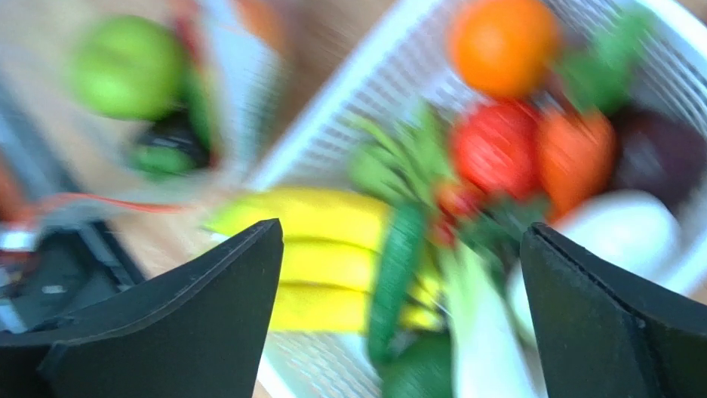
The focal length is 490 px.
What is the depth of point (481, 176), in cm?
33.0
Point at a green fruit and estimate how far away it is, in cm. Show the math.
Position in the image: (129, 60)
Opposite edges: (119, 119), (136, 16)
Span in the image = sqrt((136 - 119)**2 + (119 - 16)**2) = 104 px
Actual span ~ 7.1 cm
Distance from the camera = focal length * actual span / span in the image = 490 * 7.1 / 104 = 33.5 cm
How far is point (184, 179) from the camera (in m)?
0.366
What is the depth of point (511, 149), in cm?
32.3
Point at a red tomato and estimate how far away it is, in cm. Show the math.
Position in the image: (494, 137)
Opposite edges: (494, 101), (496, 194)
Span in the image = sqrt((496 - 494)**2 + (194 - 101)**2) = 93 px
Actual span ~ 6.5 cm
Distance from the camera = focal length * actual span / span in the image = 490 * 6.5 / 93 = 34.2 cm
